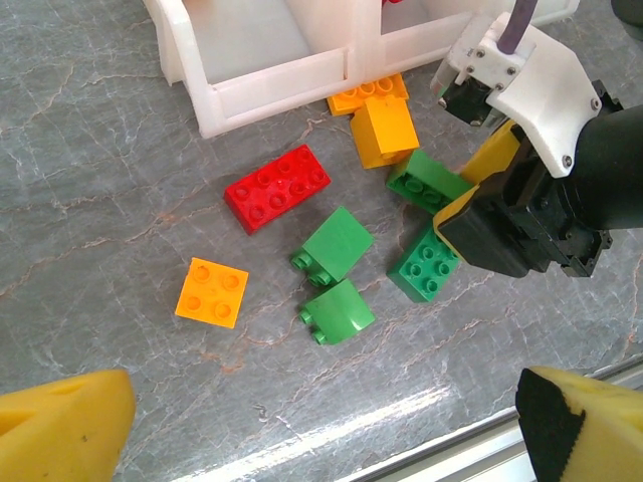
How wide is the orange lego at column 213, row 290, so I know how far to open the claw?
31 millimeters
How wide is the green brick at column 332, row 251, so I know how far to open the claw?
32 millimeters
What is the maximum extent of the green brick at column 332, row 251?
47 millimeters
